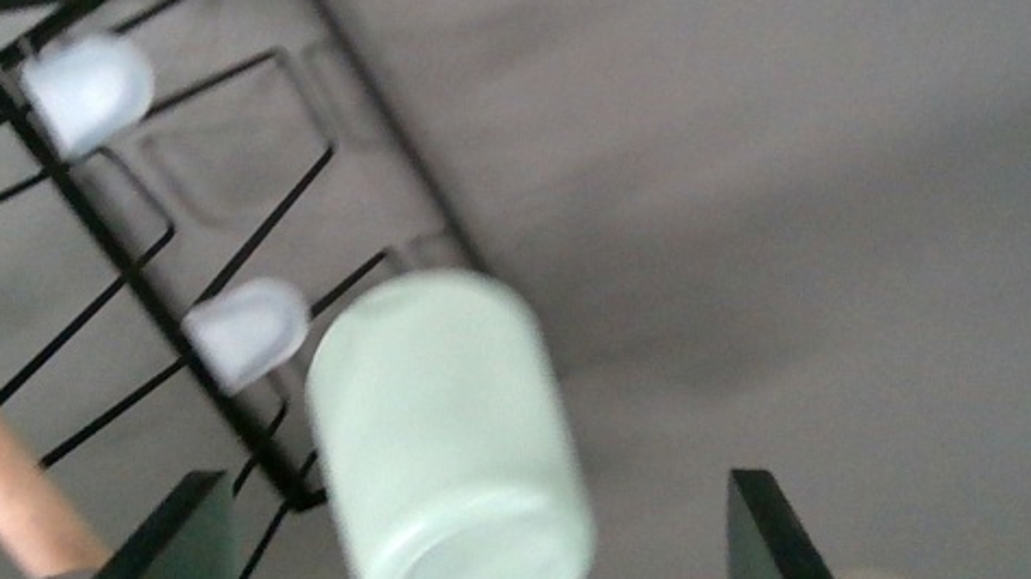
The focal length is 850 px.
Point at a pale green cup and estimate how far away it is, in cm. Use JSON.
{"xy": [449, 464], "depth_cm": 18.5}
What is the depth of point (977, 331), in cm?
34.8
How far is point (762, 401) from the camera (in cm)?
36.1
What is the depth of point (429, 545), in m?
0.182
